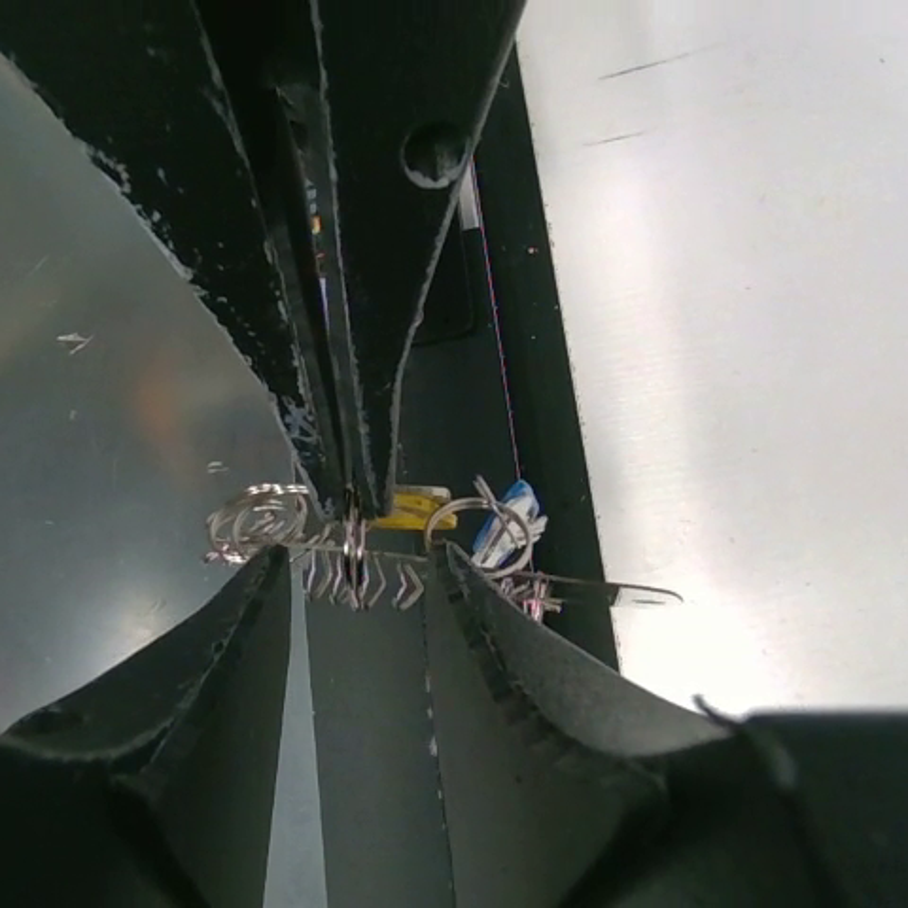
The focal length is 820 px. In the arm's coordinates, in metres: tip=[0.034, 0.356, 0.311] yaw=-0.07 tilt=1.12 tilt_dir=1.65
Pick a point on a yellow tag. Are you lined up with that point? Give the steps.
Yellow tag: at (417, 507)
Spot straight below the gripper: (534, 614)
Error right in the image: about 0.004 m
Error up in the image: about 0.013 m
Image right, in the arm's axes = (cos(yaw), sin(yaw)) = (cos(-0.07), sin(-0.07)) = (0.998, -0.070)
Image up, in the arm's axes = (-sin(yaw), cos(yaw)) = (0.070, 0.998)
Move = error right * image right + error up * image up = 0.004 * (0.998, -0.070) + 0.013 * (0.070, 0.998) = (0.005, 0.013) m
Goal = tip + move = (0.034, 0.356) + (0.005, 0.013) = (0.039, 0.369) m
Distance to move = sqrt(0.005^2 + 0.013^2) = 0.014 m
Lined up (within 0.02 m)? 0.014 < 0.02, so yes
